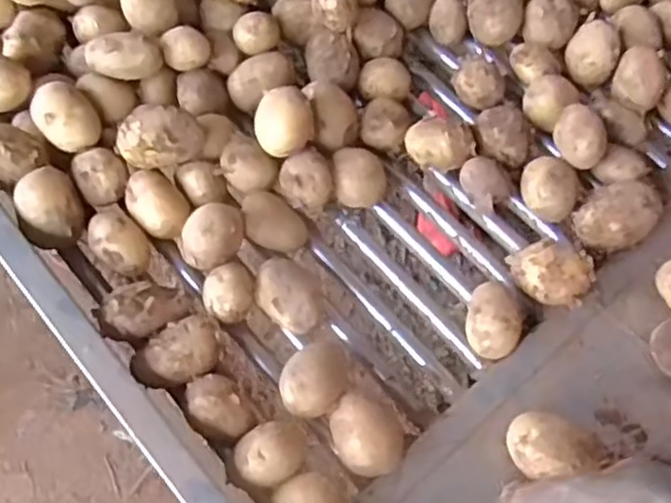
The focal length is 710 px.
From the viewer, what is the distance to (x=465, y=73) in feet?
2.315

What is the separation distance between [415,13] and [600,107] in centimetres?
21.0

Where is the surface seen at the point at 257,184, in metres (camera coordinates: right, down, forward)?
(-0.070, -0.060, 0.638)

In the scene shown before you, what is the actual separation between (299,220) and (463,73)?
0.229 metres

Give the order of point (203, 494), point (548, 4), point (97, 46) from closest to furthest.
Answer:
point (203, 494)
point (97, 46)
point (548, 4)

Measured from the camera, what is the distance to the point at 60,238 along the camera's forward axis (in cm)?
61.7

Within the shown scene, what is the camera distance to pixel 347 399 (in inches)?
21.70

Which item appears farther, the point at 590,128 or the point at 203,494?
the point at 590,128

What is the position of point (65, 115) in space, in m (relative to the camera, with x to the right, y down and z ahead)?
(-0.235, -0.118, 0.620)

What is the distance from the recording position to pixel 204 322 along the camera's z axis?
22.67 inches

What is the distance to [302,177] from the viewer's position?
2.062 feet

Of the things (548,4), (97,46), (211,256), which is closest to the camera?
(211,256)

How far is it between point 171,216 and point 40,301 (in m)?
0.129

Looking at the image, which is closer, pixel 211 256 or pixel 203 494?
pixel 203 494

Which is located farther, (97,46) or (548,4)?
(548,4)

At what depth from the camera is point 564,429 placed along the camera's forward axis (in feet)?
1.784

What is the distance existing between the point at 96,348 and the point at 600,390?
41.2 centimetres

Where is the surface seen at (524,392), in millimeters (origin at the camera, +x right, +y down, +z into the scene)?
(157, 117, 593)

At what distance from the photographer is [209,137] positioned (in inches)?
25.76

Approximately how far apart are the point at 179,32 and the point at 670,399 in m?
0.543

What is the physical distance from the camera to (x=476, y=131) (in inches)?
26.58

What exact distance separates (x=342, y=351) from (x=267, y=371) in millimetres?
67

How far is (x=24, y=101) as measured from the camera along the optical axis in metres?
0.639
